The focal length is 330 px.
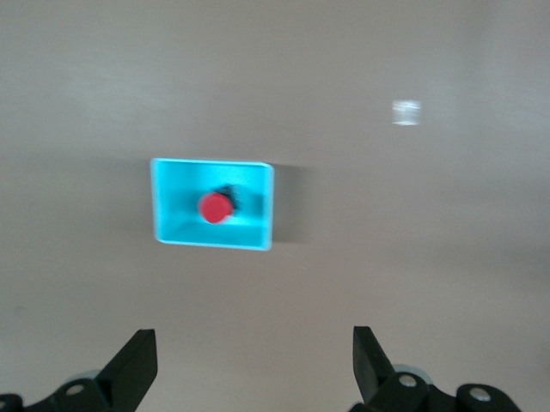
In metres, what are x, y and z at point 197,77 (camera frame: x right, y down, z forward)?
(-0.107, -0.175, 0.439)

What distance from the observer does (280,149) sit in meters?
0.452

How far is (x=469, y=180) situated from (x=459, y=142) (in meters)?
0.053

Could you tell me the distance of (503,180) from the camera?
17.08 inches

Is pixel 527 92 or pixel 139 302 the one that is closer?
pixel 527 92

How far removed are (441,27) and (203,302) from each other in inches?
19.50

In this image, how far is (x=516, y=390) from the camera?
50.2 cm

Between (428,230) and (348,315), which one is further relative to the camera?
(348,315)

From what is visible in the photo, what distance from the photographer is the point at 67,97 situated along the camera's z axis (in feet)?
1.514

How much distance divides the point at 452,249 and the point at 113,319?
533mm

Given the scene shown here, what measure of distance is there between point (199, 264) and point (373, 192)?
27.4 centimetres

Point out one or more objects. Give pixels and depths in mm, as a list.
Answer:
- red button (214,208): 400 mm
- blue bin (168,211): 441 mm

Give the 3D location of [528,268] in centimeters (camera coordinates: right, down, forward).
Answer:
(34.7, 8.1, 45.8)

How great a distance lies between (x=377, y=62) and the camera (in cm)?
41.5

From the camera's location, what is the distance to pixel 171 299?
0.521 m

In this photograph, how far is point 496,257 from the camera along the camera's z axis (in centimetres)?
45.8

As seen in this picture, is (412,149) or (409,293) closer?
(412,149)

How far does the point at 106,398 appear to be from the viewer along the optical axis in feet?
0.341
